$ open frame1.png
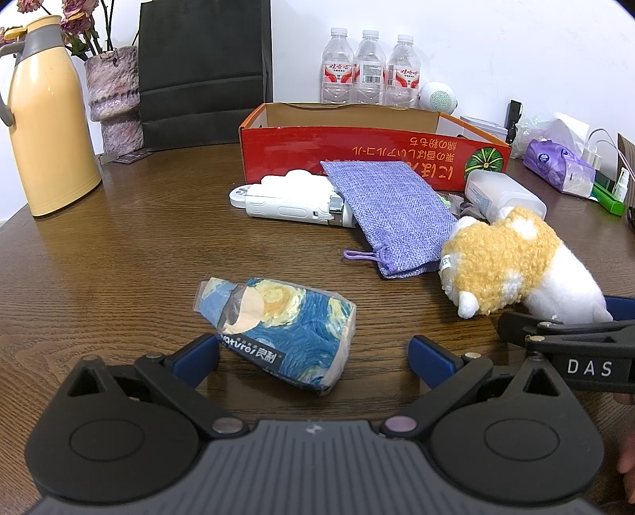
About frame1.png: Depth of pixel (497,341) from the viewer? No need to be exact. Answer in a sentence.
It's roughly 159 mm from the lens.

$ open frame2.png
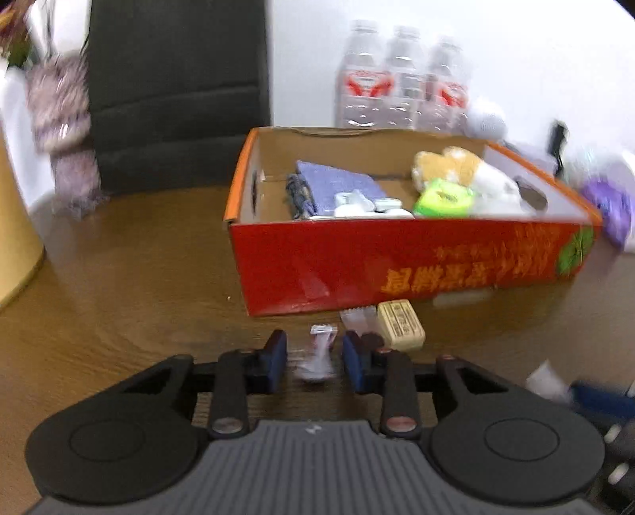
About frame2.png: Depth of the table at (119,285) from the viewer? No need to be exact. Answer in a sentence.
That's 210 mm.

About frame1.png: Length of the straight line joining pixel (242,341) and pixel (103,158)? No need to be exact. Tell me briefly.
~609 mm

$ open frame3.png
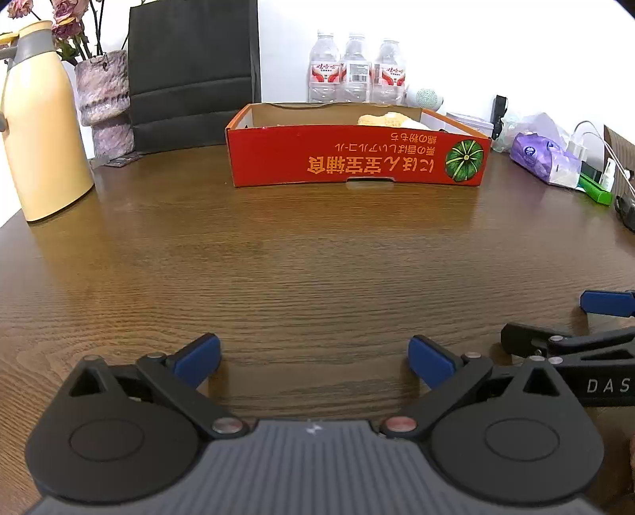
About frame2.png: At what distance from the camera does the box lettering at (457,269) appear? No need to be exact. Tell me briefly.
182 mm from the camera.

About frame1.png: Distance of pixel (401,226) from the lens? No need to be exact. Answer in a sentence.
The depth is 219 mm.

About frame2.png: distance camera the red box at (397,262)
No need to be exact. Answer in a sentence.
That's 170 mm.

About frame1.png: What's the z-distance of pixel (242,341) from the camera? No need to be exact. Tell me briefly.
Approximately 139 mm.

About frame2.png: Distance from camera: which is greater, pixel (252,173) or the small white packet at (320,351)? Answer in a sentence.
It's pixel (252,173).

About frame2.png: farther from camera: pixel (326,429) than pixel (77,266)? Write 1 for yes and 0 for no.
0

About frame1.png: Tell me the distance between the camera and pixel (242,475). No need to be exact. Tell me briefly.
Roughly 44 mm.

